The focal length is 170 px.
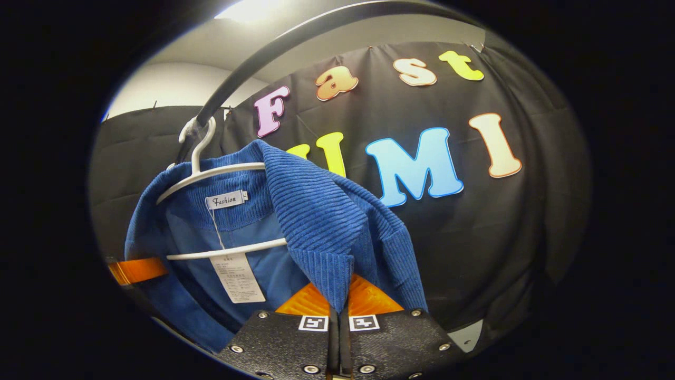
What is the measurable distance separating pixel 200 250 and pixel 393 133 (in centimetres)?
68.5

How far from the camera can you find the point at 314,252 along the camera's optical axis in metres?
0.102

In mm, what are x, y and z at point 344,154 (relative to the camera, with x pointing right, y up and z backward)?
(23, 185, -679)

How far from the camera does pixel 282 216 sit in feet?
0.363

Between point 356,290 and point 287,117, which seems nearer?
point 356,290

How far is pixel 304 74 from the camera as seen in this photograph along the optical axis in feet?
2.324

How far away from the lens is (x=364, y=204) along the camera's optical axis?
148mm

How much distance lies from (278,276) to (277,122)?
2.915 feet

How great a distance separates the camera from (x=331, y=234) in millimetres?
108

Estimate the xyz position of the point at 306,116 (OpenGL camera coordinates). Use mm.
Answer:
(-160, 426, -735)

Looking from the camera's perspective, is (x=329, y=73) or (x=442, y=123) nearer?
(x=442, y=123)

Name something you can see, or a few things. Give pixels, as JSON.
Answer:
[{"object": "white hanger", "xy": [211, 174]}]

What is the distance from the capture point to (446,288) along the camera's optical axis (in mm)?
486

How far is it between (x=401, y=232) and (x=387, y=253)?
0.025 metres

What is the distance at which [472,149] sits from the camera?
1.550ft

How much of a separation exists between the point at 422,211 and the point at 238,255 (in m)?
0.579

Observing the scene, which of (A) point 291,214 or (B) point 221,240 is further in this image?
(B) point 221,240

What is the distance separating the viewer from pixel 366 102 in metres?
0.623
